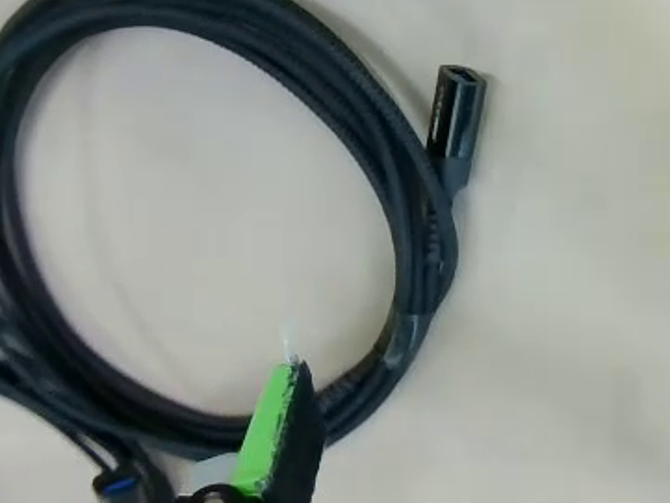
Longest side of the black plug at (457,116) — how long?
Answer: 33 mm
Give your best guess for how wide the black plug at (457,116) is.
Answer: 13 mm
